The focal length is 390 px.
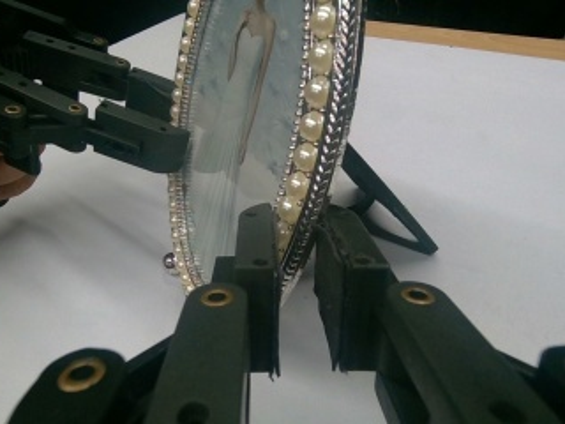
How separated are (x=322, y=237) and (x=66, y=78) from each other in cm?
16.5

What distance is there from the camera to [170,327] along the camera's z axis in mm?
184

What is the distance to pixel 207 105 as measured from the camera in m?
0.170

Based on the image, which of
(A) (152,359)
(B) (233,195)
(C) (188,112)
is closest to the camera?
(A) (152,359)

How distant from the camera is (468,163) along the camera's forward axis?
0.828 ft

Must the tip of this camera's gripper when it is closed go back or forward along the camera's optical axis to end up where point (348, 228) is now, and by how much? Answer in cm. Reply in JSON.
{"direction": "back", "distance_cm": 2.3}

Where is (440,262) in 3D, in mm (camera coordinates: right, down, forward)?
(79, 25, 198)

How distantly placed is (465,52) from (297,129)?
1.154 ft

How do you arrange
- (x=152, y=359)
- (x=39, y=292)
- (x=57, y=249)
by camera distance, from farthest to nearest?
(x=57, y=249), (x=39, y=292), (x=152, y=359)

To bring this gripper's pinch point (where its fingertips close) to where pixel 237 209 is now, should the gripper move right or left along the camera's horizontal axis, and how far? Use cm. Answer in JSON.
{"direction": "left", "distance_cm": 2.0}

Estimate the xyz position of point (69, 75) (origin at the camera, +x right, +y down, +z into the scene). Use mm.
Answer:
(-105, -68, 183)

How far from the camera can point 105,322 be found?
0.190m

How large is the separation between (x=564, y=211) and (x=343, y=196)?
0.388 ft

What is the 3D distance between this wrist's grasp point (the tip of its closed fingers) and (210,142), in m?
0.075

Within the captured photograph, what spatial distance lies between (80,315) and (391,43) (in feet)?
1.246

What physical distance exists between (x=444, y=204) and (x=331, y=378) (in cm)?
12.4

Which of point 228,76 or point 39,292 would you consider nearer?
point 228,76

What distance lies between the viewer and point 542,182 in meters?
0.233

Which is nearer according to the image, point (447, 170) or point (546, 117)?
point (447, 170)

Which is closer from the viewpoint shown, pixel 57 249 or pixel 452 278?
pixel 452 278

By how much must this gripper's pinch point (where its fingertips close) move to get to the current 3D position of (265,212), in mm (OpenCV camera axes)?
(-7, -6, -15)

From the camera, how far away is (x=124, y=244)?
0.229 meters

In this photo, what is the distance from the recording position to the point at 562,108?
28.7 centimetres

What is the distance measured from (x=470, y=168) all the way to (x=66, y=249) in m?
0.259

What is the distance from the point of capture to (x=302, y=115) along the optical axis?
89mm

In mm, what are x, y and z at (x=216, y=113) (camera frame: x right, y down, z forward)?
(-29, -43, 166)

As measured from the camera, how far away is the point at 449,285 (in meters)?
0.187
